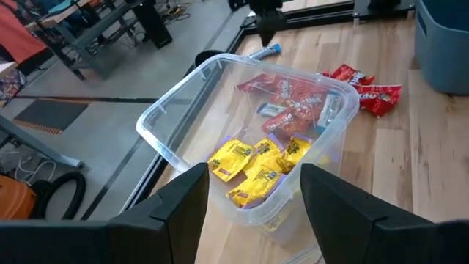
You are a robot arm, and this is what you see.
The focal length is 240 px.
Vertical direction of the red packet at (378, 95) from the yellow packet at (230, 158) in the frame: up
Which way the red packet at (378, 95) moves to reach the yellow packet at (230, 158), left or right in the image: left.
